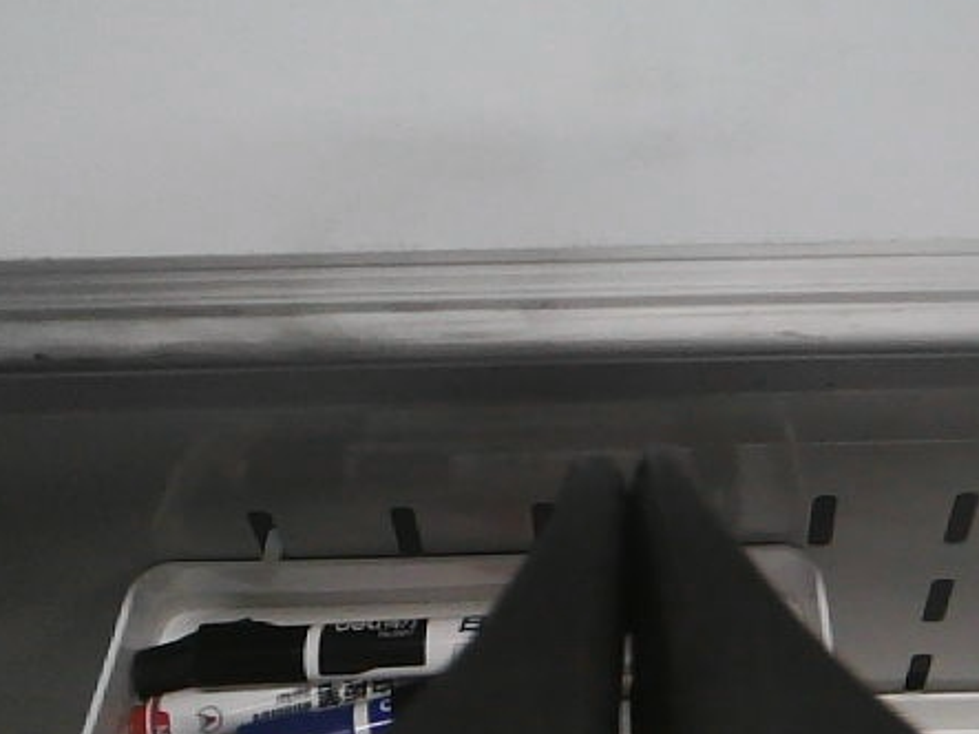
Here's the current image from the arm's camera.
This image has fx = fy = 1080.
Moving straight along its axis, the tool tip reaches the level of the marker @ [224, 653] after 14.6 centimeters.
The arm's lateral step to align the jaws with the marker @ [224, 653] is 11.2 centimeters to the left.
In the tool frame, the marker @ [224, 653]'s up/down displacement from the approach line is 14.2 centimeters down.
